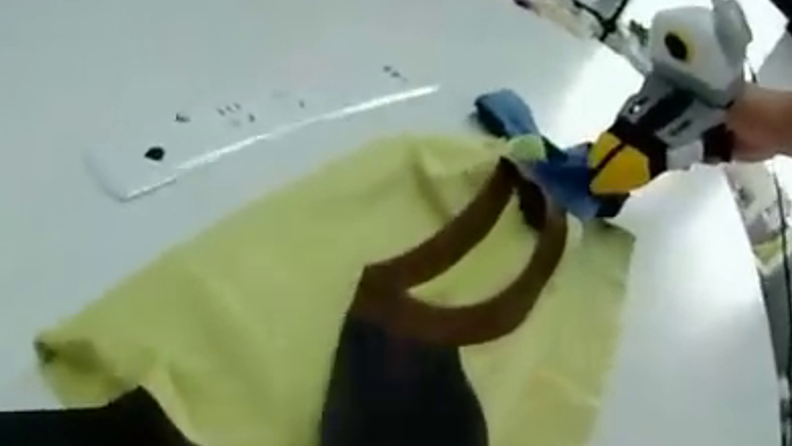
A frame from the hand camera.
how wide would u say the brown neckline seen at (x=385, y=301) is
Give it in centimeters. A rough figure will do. approximately 6 cm
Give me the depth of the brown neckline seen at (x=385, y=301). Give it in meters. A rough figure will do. approximately 0.18 m
